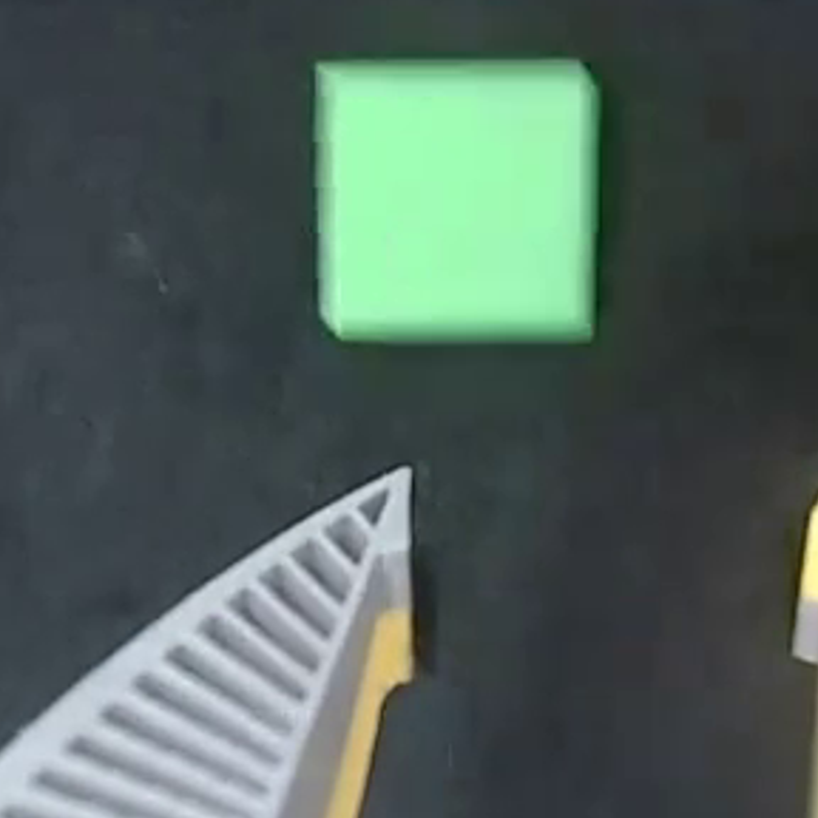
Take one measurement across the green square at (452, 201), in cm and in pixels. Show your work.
Real size ~ 3.7 cm
Opposite edges: (316, 201), (597, 201)
Size in pixels = 597 - 316 = 281 px
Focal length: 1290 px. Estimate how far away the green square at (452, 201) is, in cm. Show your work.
Depth = focal length * real size / size in pixels = 1290 * 3.7 / 281 = 17.0 cm
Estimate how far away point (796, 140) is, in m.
0.177
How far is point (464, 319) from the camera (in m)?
0.172
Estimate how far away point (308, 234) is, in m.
0.179
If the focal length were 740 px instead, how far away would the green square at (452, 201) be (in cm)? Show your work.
Depth = focal length * real size / size in pixels = 740 * 3.7 / 281 = 9.7 cm
